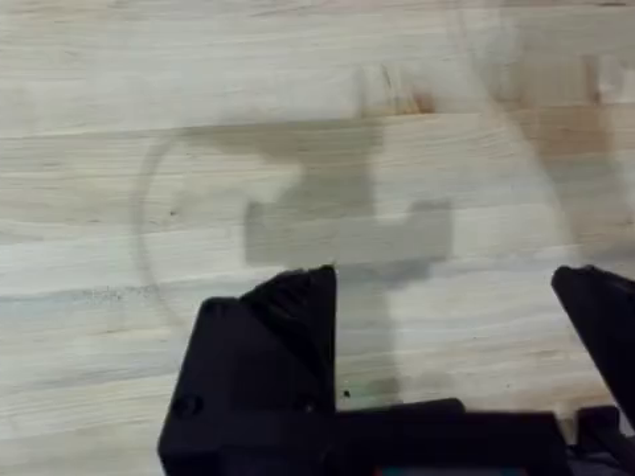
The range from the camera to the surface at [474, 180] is 461 mm.
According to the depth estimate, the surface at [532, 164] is 463 mm from the camera.
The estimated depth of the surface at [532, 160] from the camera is 463 mm.
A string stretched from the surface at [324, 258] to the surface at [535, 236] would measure 212 mm.
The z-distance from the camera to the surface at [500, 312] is 483 mm.
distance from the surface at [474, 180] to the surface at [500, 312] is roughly 138 mm
